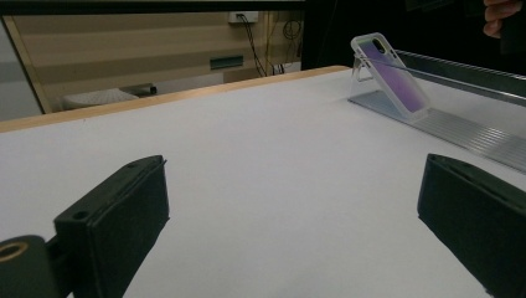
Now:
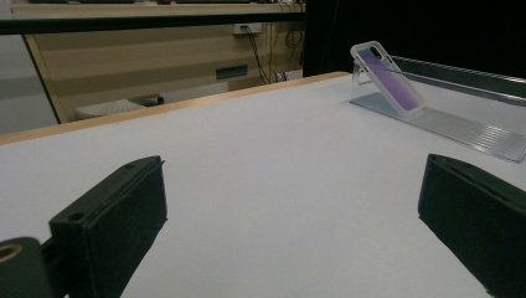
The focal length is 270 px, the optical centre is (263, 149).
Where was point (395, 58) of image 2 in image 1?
[399, 53]
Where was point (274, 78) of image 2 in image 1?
[271, 70]
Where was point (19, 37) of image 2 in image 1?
out of view
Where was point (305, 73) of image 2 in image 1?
[303, 66]
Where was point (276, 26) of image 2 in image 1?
[273, 16]
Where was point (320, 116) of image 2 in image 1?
[315, 115]
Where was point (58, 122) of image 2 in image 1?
[42, 112]
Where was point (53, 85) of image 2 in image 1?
[36, 71]
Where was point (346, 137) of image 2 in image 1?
[343, 141]
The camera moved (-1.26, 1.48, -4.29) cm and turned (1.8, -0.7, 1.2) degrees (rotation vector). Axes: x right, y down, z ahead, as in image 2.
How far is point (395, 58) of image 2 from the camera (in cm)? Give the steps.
Same point in image 1: (399, 53)
Lens distortion: small
Without the rotation = (399, 53) rotated by (-1.8, 0.7, -1.2) degrees = (400, 59)
Shift in x = 400 - 395 = 5 px, too small to triangulate
Depth by eye: about 47.9 cm
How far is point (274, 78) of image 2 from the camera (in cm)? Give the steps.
Same point in image 1: (271, 70)
Lens distortion: small
Without the rotation = (271, 70) rotated by (-1.8, 0.7, -1.2) degrees = (273, 79)
Shift in x = 273 - 274 = -1 px, too small to triangulate
Depth by eye: about 180.0 cm
